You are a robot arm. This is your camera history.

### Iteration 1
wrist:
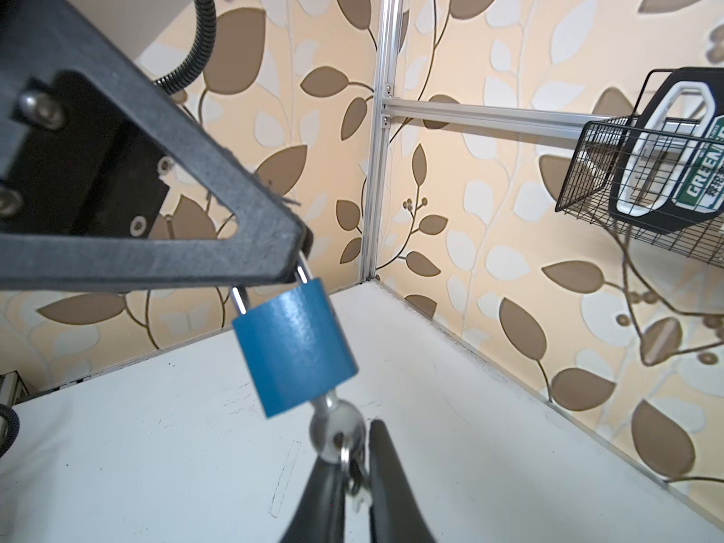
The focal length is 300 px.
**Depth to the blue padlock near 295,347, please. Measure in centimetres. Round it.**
Depth: 7 cm.

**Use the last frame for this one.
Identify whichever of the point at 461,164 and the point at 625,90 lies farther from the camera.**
The point at 461,164 is the more distant one.

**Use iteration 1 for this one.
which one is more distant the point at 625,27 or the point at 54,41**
the point at 625,27


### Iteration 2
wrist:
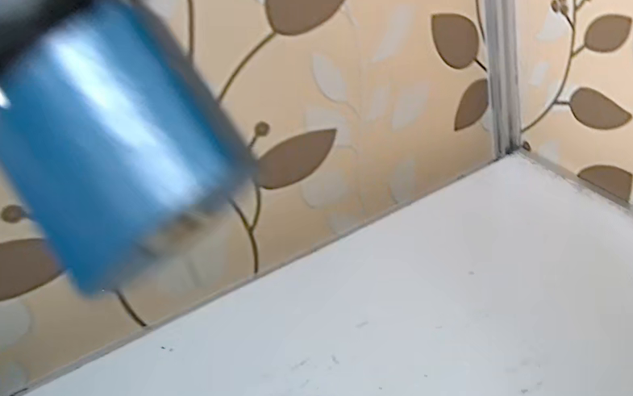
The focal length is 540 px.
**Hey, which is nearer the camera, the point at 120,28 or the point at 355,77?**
The point at 120,28 sits closer.

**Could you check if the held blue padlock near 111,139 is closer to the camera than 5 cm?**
no

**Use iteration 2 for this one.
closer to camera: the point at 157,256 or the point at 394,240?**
The point at 157,256 is nearer.

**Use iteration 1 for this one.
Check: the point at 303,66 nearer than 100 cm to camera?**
yes

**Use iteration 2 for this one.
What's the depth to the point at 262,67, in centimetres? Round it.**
I'd estimate 67 cm.

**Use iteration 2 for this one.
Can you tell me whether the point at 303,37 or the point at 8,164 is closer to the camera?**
That would be the point at 8,164.

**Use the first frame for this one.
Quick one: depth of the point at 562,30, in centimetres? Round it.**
The point at 562,30 sits about 44 cm away.

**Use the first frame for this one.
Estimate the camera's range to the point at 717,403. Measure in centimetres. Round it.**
Somewhere near 40 cm.

